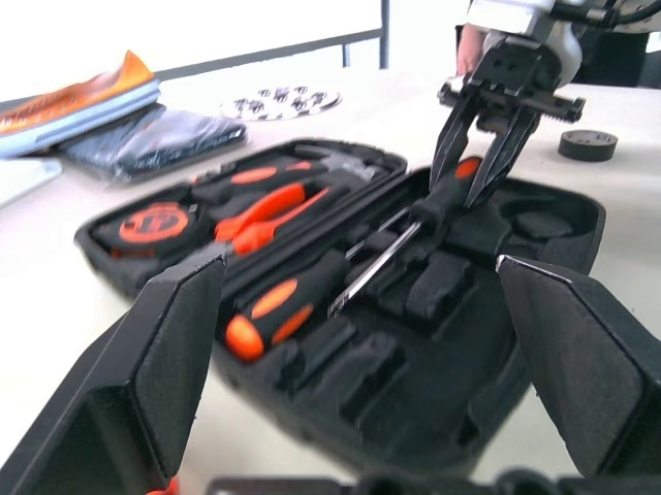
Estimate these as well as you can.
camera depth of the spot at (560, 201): 28.0 cm
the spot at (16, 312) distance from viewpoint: 24.8 cm
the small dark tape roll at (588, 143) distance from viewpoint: 40.2 cm
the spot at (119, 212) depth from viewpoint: 29.4 cm
